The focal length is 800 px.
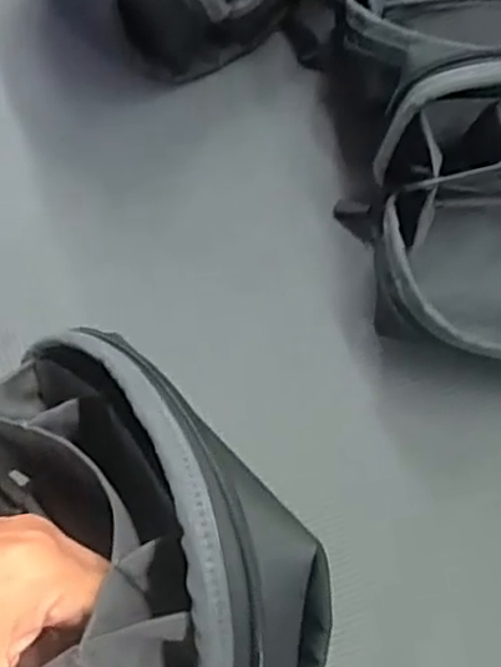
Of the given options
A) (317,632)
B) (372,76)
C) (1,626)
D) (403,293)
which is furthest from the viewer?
(372,76)

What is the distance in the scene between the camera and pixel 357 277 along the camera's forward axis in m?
0.449

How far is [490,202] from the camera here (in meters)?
0.418

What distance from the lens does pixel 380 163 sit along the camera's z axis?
1.347 ft

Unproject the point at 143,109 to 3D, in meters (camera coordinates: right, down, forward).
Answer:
(-0.064, -0.134, 0.512)

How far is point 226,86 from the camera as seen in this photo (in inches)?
20.42

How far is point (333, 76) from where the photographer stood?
0.528 metres

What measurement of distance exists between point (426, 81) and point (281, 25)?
0.193 m

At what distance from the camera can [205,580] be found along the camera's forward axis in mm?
216

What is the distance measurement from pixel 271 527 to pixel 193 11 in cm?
34.2

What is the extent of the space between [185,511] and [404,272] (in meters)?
0.200

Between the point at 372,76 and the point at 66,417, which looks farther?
the point at 372,76

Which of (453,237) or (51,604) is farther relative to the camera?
(453,237)

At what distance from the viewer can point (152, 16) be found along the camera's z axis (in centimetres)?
46.6

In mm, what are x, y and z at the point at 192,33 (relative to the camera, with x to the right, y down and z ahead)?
(-34, -176, 501)

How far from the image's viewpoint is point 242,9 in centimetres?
49.4

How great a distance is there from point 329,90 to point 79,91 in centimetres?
15.7

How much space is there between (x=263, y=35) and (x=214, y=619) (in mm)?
415

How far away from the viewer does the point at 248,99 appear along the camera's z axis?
51.1cm

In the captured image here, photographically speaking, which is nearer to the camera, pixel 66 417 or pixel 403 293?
pixel 66 417

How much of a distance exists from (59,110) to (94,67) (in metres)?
0.036

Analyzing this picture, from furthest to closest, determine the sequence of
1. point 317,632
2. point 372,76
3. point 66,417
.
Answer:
1. point 372,76
2. point 66,417
3. point 317,632

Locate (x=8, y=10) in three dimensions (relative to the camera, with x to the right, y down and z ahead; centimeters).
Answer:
(-16.0, -21.1, 56.8)
